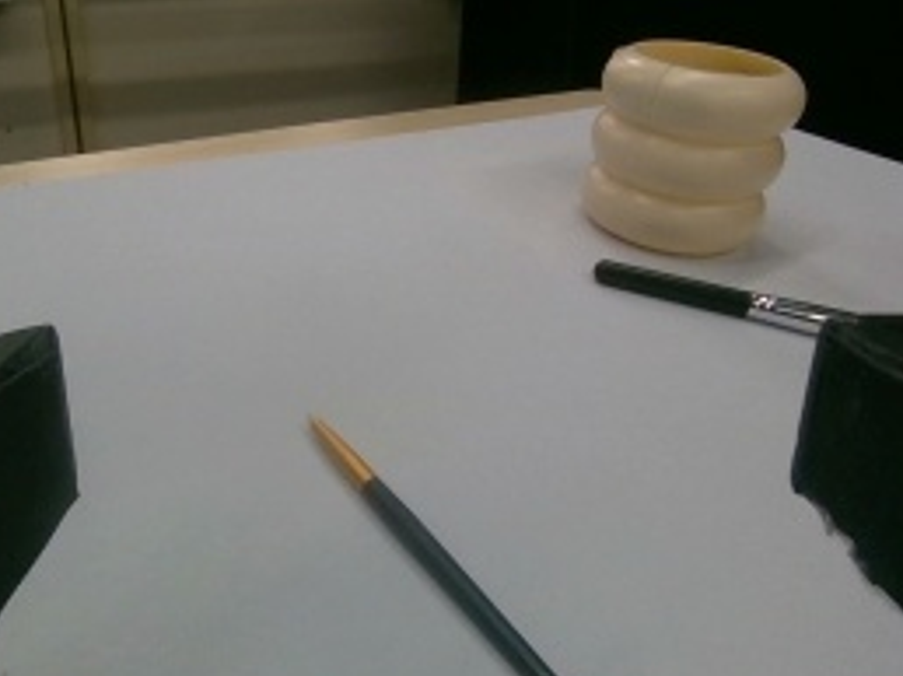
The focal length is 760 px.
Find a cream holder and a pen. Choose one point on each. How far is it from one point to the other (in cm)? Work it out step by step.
Cream holder: at (705, 99), depth: about 37.3 cm
Pen: at (400, 520), depth: about 23.5 cm
Offset across the image: about 23.0 cm
Depth offset = 37.3 - 23.5 = 13.8 cm
Straight-line distance = sqrt(offset across the image^2 + depth offset^2) = sqrt(23.0^2 + 13.8^2) = 26.8 cm
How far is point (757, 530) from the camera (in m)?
0.245
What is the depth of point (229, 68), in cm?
164.6
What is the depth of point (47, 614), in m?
0.203
